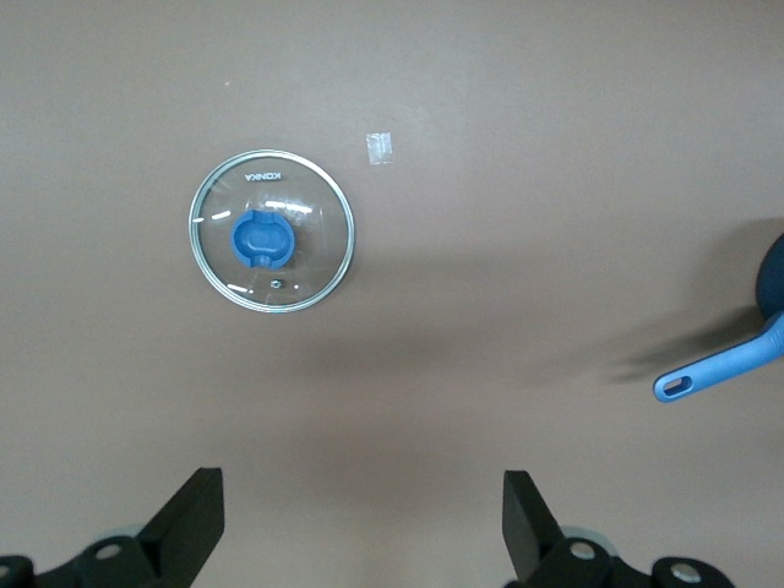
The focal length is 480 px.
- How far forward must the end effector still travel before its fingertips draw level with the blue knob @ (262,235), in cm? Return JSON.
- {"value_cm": 30}
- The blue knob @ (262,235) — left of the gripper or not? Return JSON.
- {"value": true}
